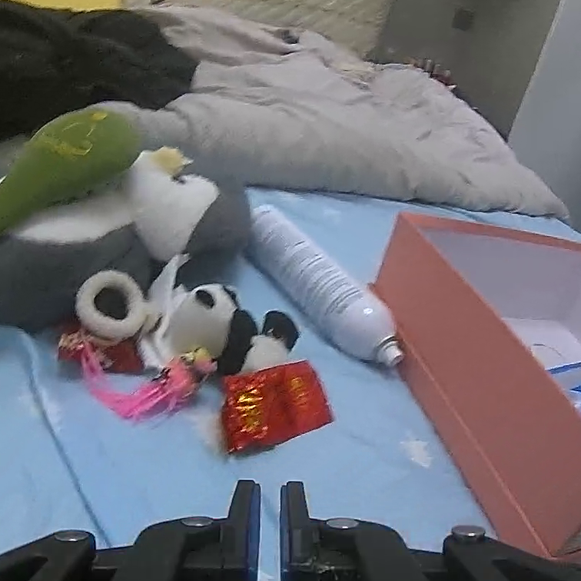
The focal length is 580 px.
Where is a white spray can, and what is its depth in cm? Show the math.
Position in the image: (336, 303)
Endpoints: (304, 310), (342, 269)
Size in pixels = sqrt((342 - 304)**2 + (310 - 269)**2) = 56 px
True size ~ 5.3 cm
Depth = focal length * true size / size in pixels = 580 * 5.3 / 56 = 54.9 cm
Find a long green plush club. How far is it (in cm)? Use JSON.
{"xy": [80, 151], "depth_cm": 41.9}
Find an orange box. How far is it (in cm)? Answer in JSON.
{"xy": [476, 383], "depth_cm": 42.6}
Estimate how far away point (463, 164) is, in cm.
98.6
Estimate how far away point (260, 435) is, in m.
0.402
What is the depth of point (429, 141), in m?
1.067
